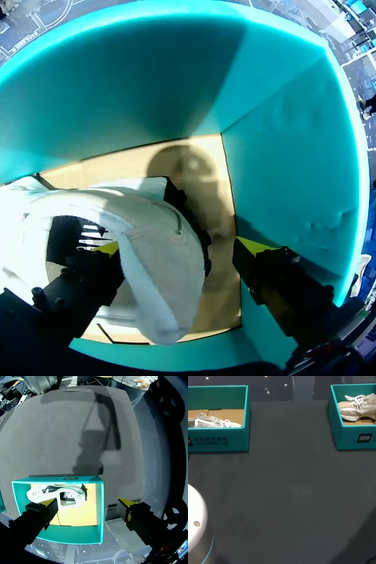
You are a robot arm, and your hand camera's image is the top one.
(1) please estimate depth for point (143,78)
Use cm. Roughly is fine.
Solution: 5
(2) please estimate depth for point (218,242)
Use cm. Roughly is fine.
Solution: 17
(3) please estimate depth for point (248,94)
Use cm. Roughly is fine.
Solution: 7
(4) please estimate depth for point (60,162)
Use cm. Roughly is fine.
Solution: 12
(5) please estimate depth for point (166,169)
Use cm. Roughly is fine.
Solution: 15
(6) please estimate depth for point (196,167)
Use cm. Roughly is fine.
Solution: 16
